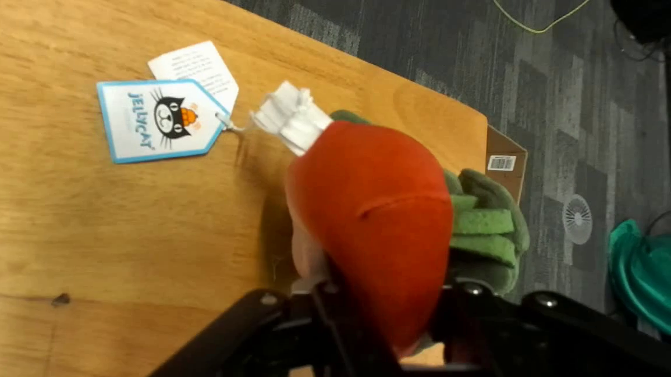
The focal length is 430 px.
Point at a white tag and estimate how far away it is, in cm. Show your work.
Pixel: (162, 125)
Edge pixels: (104, 123), (225, 110)
Span in the image = √((225 − 104)² + (123 − 110)²) = 122 px
Real span ≈ 5.2 cm
Distance = focal length × real span ÷ span in the image = 430 × 5.2 ÷ 122 = 18.3 cm
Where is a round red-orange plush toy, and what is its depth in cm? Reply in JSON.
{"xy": [369, 201], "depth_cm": 13.1}
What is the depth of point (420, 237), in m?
0.131
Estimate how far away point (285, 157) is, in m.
0.211
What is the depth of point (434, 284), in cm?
13.3
